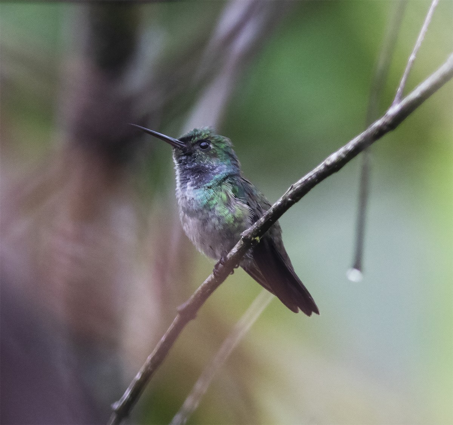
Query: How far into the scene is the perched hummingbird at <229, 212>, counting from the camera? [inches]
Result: 8.5 in
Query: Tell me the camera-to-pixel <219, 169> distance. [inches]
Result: 8.3 in
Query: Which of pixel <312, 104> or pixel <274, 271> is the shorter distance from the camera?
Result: pixel <274, 271>
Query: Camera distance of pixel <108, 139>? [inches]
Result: 11.0 in
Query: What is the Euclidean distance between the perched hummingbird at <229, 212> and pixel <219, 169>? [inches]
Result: 0.6 in
